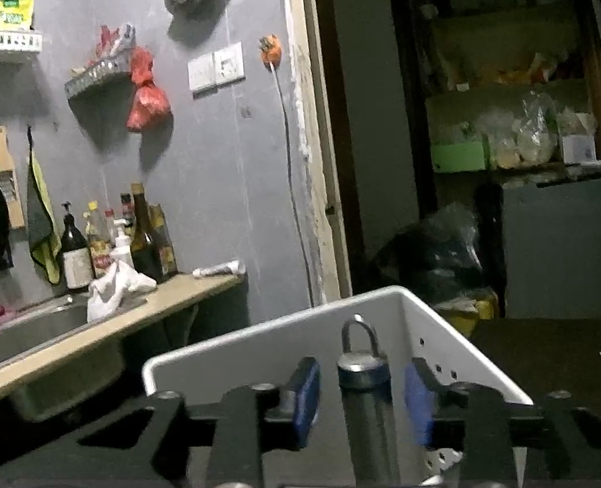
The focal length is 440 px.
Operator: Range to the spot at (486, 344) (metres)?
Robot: 0.496 m.
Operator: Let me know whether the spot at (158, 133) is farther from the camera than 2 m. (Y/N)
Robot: N.
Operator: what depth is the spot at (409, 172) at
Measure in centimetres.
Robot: 202.5 cm.
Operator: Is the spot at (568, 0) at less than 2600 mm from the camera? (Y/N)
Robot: Y.
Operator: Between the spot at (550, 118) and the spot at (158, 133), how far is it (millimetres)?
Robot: 1646 mm.
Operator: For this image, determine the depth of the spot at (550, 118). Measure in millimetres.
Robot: 1712 mm.
